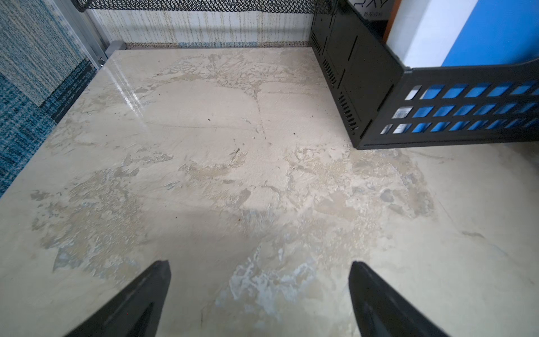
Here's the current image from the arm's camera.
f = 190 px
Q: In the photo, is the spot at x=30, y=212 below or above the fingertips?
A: above
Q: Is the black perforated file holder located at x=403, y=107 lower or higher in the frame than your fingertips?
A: higher
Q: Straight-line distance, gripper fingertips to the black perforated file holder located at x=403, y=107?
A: 7.2 in
